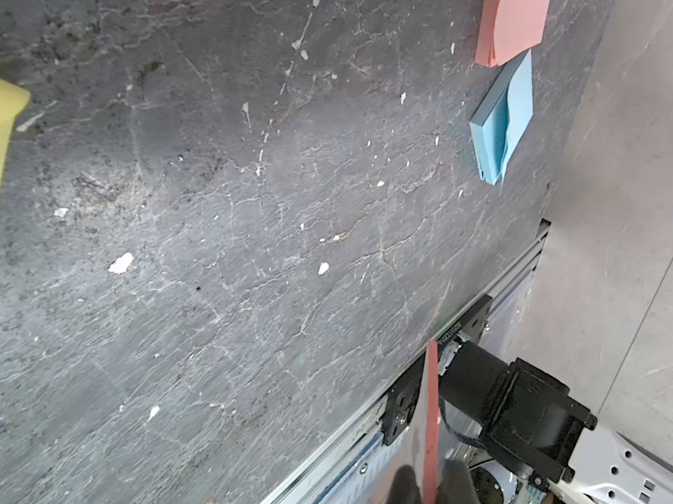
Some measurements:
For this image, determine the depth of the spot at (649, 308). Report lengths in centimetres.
Approx. 62.7 centimetres
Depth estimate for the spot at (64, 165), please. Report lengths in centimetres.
Approx. 14.7 centimetres
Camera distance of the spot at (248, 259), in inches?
Approx. 8.6 inches
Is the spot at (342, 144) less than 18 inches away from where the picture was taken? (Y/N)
Y
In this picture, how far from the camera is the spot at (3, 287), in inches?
Approx. 5.9 inches
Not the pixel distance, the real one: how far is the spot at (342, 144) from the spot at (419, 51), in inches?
Approx. 2.6 inches
